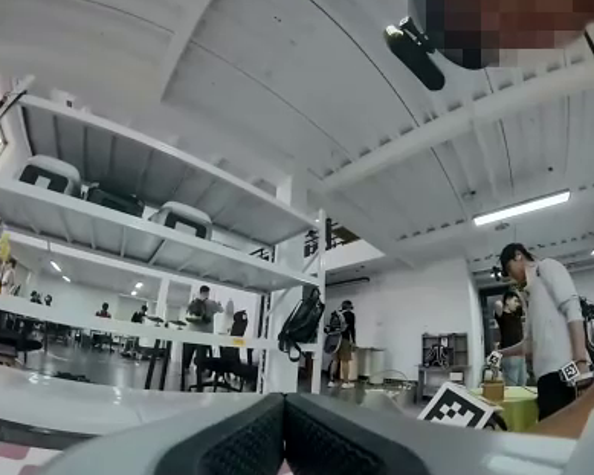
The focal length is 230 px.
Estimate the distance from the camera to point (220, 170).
I'd say 127 cm.
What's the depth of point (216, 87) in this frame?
187 cm, roughly.
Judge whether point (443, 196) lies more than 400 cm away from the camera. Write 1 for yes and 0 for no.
0
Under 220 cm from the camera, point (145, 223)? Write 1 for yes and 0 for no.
1
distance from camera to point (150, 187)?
136 cm or so.
